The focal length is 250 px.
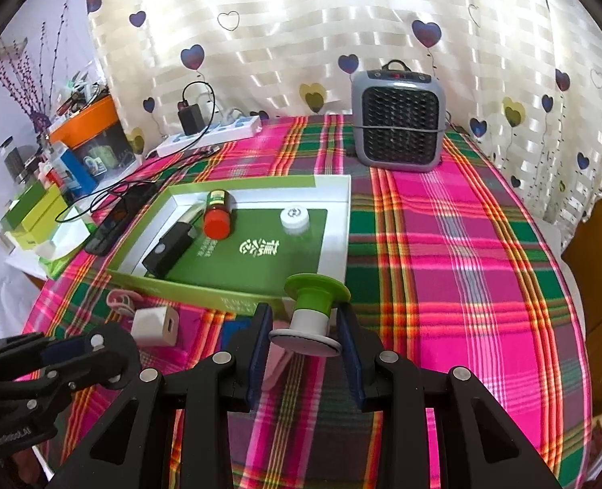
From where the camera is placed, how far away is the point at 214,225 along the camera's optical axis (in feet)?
0.776

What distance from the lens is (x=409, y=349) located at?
0.149 m

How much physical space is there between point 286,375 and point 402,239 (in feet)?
0.516

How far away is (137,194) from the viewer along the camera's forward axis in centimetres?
35.4

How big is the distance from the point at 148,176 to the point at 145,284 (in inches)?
13.40

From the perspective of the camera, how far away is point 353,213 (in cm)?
25.4

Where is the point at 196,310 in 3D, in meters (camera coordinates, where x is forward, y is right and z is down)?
(0.197, -0.091, 0.058)

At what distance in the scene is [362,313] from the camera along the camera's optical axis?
6.90 inches

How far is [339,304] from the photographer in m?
0.115

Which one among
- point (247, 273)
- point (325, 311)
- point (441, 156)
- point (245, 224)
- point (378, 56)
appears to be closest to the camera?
point (325, 311)

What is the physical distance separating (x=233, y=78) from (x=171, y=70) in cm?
17.4

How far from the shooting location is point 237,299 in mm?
167

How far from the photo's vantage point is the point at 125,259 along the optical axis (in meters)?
0.229

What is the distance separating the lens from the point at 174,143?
18.76 inches

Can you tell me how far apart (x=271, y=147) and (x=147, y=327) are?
13.47 inches

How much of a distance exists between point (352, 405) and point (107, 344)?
0.161 m

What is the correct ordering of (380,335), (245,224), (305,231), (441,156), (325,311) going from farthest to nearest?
(441,156) → (245,224) → (305,231) → (380,335) → (325,311)

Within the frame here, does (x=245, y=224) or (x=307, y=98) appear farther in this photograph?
(x=307, y=98)

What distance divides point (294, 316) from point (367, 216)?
169 mm

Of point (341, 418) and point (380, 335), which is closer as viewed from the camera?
point (341, 418)

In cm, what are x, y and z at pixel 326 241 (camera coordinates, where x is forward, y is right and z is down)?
(22.9, 2.4, -0.2)

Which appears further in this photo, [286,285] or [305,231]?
[305,231]

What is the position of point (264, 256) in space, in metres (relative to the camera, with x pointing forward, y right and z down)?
(0.227, -0.033, 0.011)
